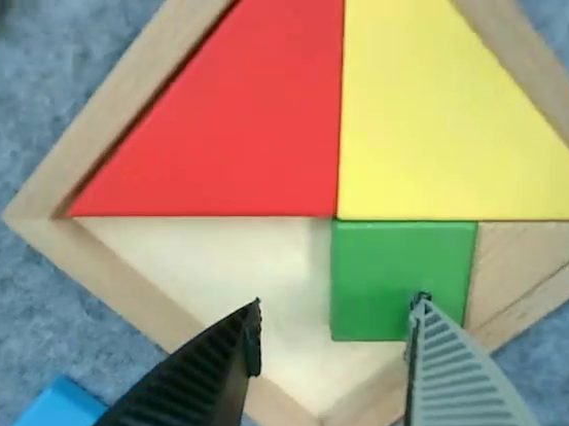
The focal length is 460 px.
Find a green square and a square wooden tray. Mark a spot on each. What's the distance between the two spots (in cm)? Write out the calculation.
Green square: at (384, 261), depth ≈ 12.2 cm
Square wooden tray: at (324, 395), depth ≈ 14.4 cm
Gap across the image ≈ 4.4 cm
Depth gap = 14.4 - 12.2 = 2.2 cm
Straight-line distance = √(gap across the image² + depth gap²) = √(4.4² + 2.2²) = 4.9 cm
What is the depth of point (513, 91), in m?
0.105
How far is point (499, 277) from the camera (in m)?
0.125
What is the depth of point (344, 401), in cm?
14.4
